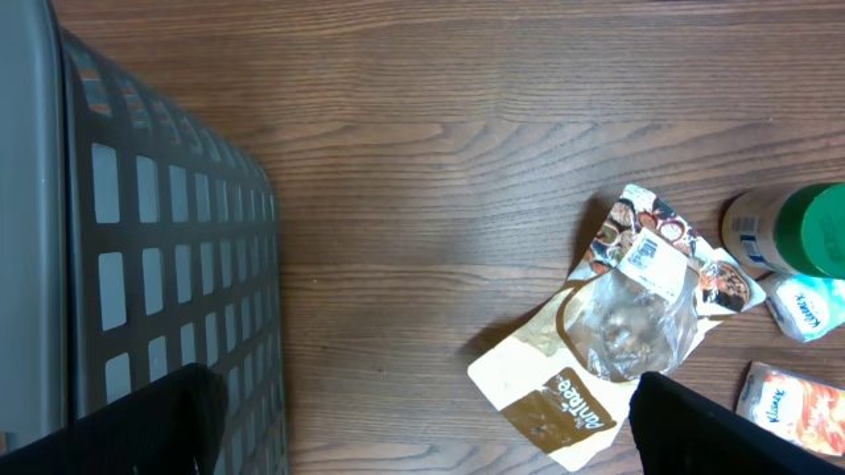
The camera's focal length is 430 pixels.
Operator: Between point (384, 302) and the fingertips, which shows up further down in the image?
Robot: The fingertips.
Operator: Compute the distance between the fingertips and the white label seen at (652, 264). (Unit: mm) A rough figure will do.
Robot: Around 283 millimeters.
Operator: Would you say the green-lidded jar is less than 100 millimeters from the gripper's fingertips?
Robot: No.
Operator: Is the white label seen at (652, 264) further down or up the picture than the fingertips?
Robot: Up.
